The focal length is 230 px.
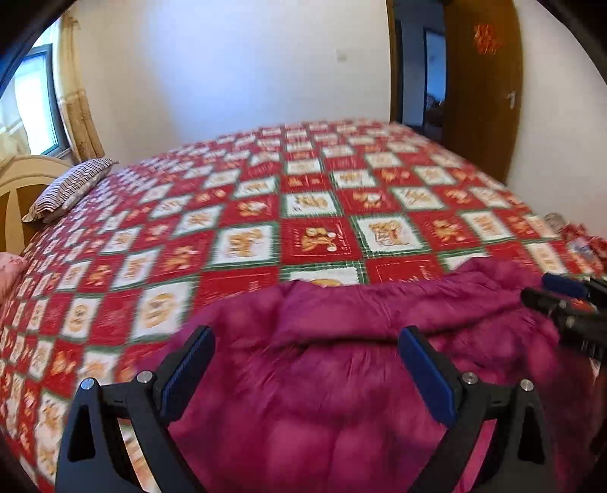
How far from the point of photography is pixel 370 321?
0.176m

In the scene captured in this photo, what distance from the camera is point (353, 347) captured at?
0.168m

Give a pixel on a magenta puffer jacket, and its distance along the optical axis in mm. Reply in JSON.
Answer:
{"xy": [342, 379], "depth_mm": 151}

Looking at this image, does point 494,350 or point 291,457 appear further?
point 494,350

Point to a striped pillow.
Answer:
[68,189]

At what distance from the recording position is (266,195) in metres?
0.405

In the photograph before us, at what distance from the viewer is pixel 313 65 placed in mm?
1370

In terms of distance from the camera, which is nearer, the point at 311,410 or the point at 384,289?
the point at 311,410

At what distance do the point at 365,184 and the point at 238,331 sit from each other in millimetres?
355

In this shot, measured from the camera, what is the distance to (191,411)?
12.6 centimetres

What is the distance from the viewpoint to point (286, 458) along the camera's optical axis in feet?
0.367

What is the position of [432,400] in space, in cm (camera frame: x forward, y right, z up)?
(6.6, 4.7, -5.2)

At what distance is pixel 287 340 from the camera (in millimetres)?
173

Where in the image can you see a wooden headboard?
(22, 182)

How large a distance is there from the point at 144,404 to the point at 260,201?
37.3 centimetres

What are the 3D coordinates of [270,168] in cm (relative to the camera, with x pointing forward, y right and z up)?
(51.5, -8.3, 21.9)

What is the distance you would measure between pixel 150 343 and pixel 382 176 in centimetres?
48.3

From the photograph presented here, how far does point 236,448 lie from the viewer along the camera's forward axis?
0.115 metres

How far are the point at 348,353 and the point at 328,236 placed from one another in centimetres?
17.3

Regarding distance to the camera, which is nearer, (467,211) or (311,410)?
(311,410)
